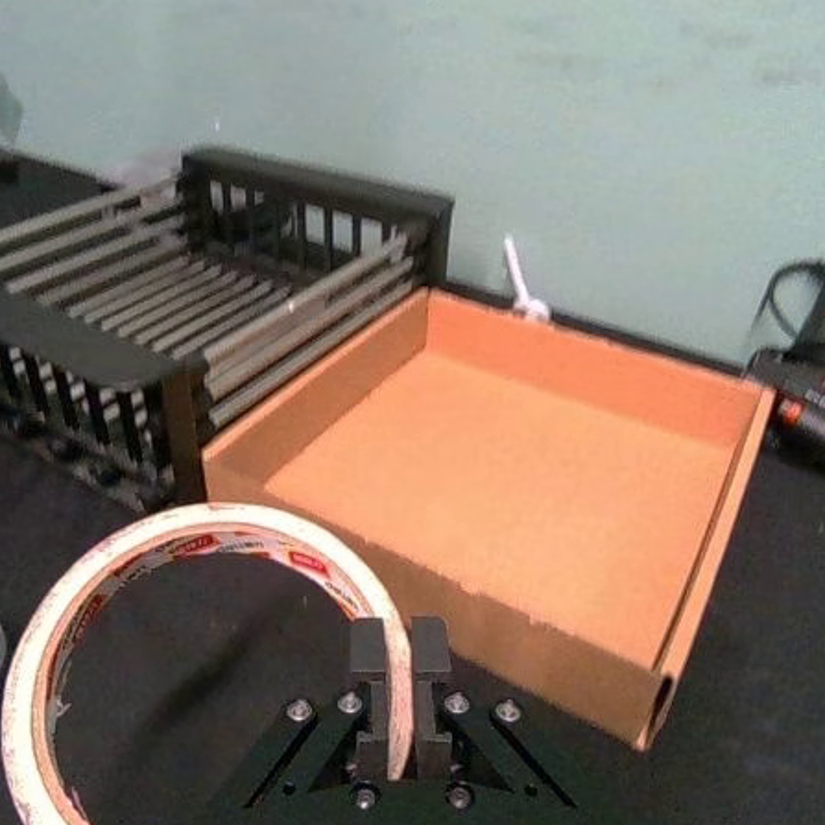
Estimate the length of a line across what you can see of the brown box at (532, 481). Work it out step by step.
True size ≈ 20.2 cm
Opposite edges: (313, 368), (714, 575)
Apparent size = √((714 - 313)² + (575 - 368)²) = 451 px
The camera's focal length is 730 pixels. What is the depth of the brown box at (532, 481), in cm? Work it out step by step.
Distance = focal length · true size / apparent size = 730 · 20.2 / 451 = 32.7 cm
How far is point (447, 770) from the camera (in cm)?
14.9
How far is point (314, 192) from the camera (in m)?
0.470
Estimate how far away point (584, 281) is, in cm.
50.5
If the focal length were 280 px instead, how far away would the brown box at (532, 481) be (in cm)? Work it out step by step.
Distance = focal length · true size / apparent size = 280 · 20.2 / 451 = 12.5 cm
